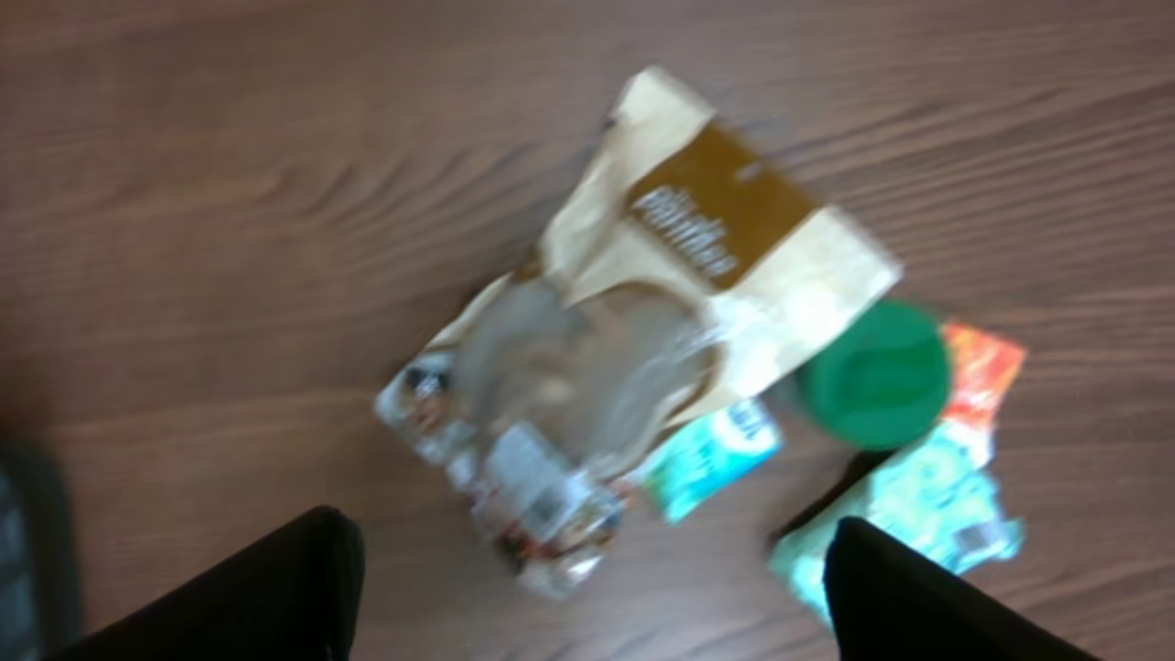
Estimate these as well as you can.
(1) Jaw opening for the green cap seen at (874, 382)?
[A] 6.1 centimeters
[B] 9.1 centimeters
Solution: [A] 6.1 centimeters
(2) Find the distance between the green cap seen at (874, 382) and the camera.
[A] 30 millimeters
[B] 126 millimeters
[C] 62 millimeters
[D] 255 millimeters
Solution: [D] 255 millimeters
